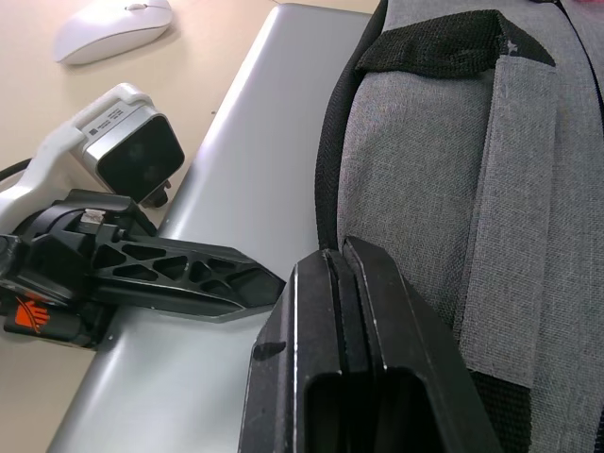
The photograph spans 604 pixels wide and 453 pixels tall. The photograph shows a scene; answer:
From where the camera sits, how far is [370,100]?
0.120 metres

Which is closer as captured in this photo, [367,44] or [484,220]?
[484,220]

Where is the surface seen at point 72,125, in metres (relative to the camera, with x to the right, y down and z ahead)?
(-0.097, -0.039, 0.154)

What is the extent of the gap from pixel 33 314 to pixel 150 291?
40 mm

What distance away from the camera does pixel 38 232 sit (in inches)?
5.07

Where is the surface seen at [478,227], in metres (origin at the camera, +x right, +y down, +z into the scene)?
(0.043, 0.002, 0.092)

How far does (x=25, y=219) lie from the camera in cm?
13.3

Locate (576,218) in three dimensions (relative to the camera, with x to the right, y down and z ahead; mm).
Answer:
(73, 0, 99)

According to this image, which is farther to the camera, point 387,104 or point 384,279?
point 387,104

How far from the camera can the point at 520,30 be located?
12.7 centimetres

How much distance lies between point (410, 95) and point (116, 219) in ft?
0.375

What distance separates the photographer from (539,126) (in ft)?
0.350

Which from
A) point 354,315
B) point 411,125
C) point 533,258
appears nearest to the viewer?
point 354,315

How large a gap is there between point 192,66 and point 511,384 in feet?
1.062

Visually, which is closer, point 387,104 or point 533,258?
point 533,258

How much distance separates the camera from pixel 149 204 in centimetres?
19.0

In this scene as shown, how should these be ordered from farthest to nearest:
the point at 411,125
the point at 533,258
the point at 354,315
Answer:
the point at 411,125, the point at 533,258, the point at 354,315

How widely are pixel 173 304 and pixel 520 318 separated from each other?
10.5 cm

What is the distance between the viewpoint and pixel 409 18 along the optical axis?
0.151 metres

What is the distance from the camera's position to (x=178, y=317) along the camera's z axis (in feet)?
0.462

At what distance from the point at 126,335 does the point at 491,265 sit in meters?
0.126

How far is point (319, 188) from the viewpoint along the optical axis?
0.368ft

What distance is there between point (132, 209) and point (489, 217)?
0.405 ft
